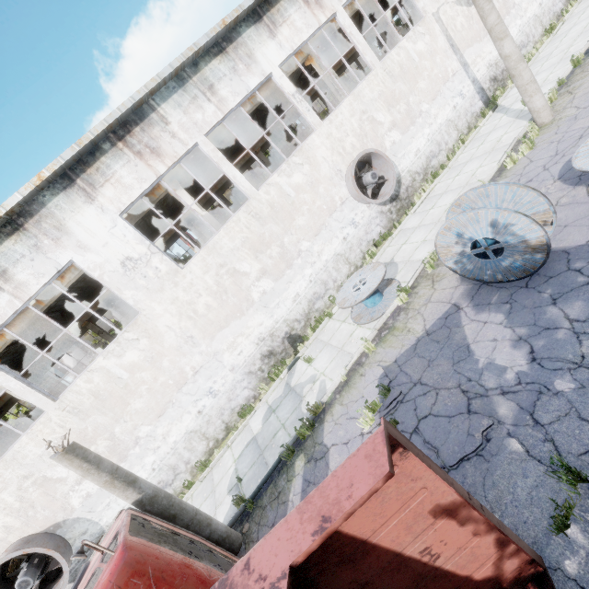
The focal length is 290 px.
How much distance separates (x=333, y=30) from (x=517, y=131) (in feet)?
34.7

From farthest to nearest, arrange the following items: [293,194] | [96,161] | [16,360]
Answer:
[16,360]
[293,194]
[96,161]

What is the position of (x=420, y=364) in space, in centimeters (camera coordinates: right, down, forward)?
(293, 164, 686)

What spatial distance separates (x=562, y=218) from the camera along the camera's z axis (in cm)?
678

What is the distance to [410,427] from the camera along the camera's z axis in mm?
5926

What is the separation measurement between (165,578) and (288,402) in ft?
19.5

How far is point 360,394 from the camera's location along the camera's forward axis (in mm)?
7633

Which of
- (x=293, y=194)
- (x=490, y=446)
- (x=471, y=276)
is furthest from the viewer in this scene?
(x=293, y=194)

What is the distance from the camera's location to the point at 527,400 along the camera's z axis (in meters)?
4.74

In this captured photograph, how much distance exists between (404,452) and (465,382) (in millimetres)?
3996

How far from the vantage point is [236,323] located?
11.2m

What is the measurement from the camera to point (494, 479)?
433 centimetres

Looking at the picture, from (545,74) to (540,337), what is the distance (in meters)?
14.7

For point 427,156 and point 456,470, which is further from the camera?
point 427,156

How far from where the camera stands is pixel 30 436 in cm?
916

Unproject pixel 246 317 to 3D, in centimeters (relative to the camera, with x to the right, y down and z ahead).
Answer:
(-186, 90, 1134)

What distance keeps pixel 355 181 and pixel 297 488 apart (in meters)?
11.7

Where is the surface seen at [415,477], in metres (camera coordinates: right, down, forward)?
(1.09, 1.64, 2.65)

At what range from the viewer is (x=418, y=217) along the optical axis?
12.3 metres

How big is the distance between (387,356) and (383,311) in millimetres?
1912

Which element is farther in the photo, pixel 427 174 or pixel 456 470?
pixel 427 174

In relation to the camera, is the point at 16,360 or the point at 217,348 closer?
the point at 217,348

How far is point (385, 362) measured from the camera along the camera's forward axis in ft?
25.6
